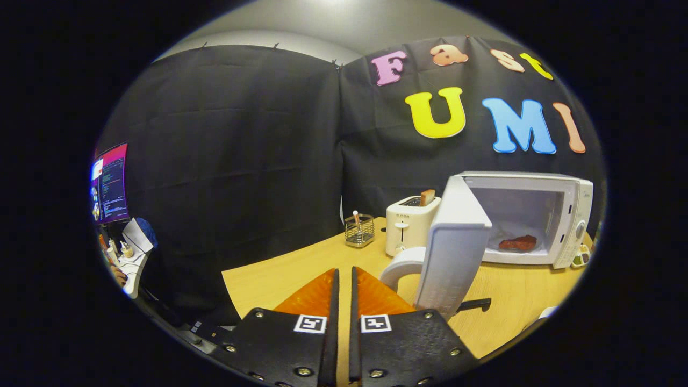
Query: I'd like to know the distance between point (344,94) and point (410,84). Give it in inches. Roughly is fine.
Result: 19 inches.
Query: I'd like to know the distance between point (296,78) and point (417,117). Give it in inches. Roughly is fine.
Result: 32 inches.
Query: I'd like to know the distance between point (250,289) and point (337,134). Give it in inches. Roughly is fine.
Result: 40 inches.
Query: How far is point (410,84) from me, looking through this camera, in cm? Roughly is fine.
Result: 73 centimeters.
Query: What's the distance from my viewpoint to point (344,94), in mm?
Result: 999 millimeters.
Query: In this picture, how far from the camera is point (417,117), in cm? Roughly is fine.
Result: 75 centimeters.
